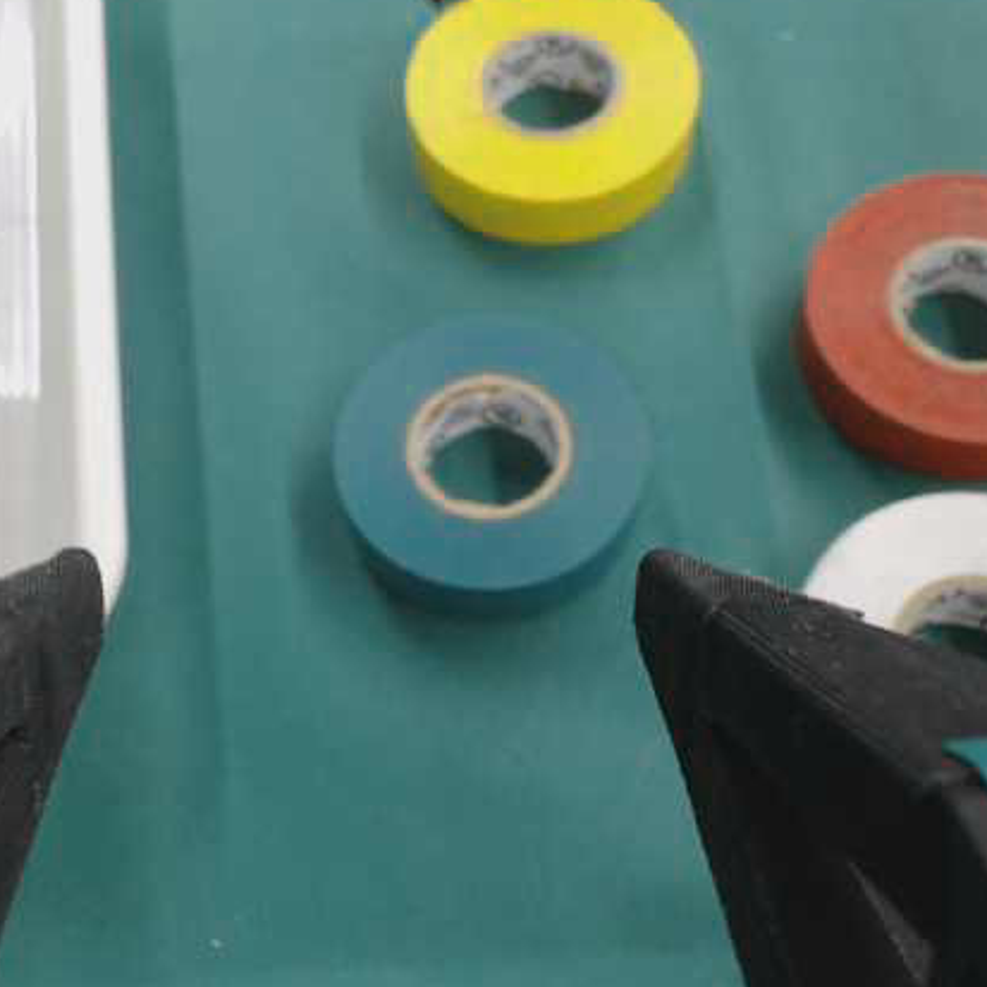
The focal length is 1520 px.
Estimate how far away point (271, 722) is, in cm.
33.7
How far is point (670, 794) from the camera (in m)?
0.323
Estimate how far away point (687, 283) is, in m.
0.379
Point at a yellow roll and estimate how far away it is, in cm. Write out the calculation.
Location: (555, 29)
Edge pixels: (407, 108), (696, 108)
Apparent size = 696 - 407 = 289 px
Actual size ≈ 7.3 cm
Distance from the camera = focal length * actual size / apparent size = 1520 * 7.3 / 289 = 38.4 cm
